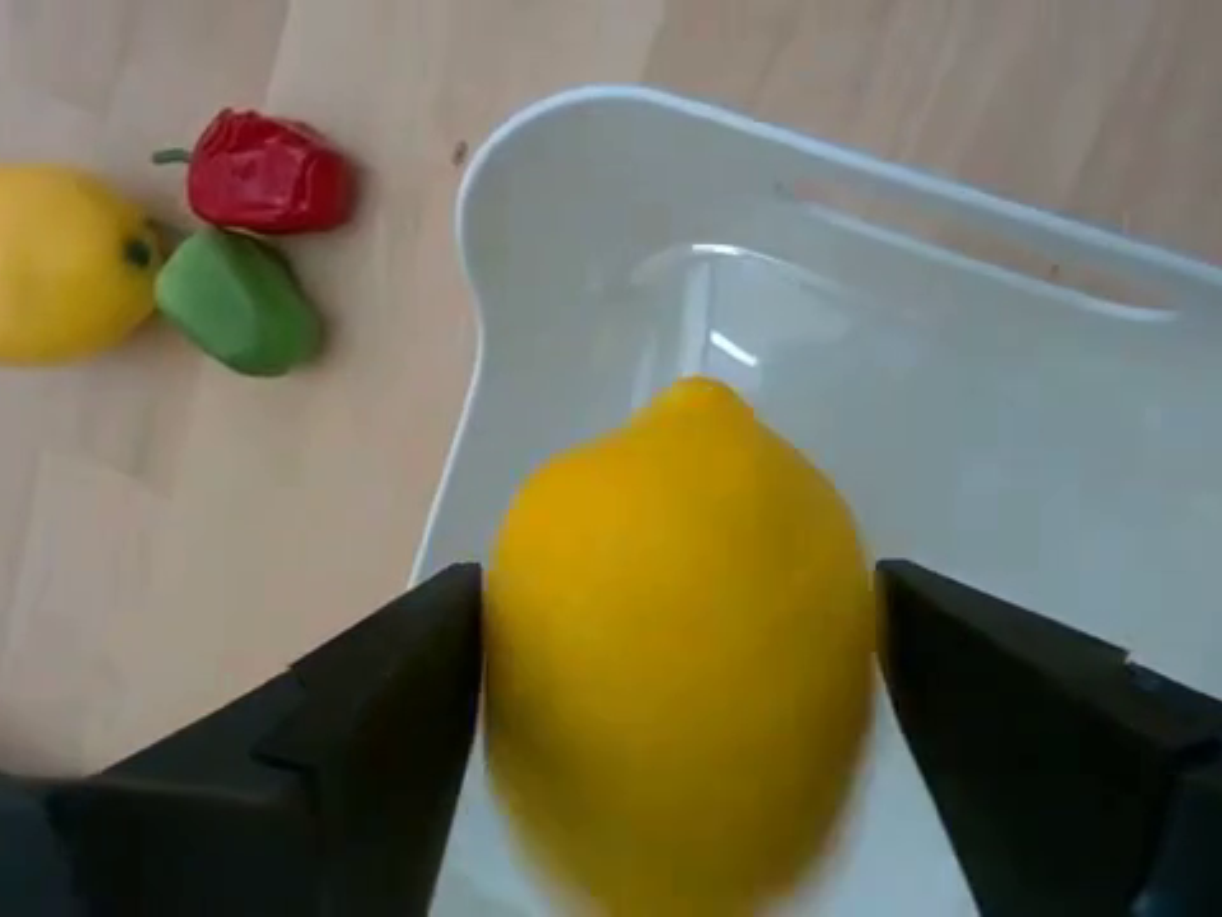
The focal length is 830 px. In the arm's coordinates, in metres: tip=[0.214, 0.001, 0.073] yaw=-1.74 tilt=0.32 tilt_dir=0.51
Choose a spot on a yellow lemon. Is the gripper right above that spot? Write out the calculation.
Yellow lemon: pixel (683, 635)
Spot straight below the gripper: (674, 610)
Gap right in the image ≈ 0.003 m
Gap up in the image ≈ 0.005 m, ignoring height (the point only appears below the landing spot because of the viewpoint)
Image right, in the arm's axes = (cos(yaw), sin(yaw)) = (cos(-1.74), sin(-1.74)) = (-0.168, -0.986)
Image up, in the arm's axes = (-sin(yaw), cos(yaw)) = (0.986, -0.168)
Move = gap right × image right + gap up × image up = 0.003 × (-0.168, -0.986) + 0.005 × (0.986, -0.168) = (0.004, -0.004) m
New position = tip + move = (0.214, 0.001) + (0.004, -0.004) = (0.218, -0.003) m
Length of the move = √(0.004² + (-0.004)²) = 0.006 m
Lined up (within 0.02 m)? 0.006 < 0.02, so yes
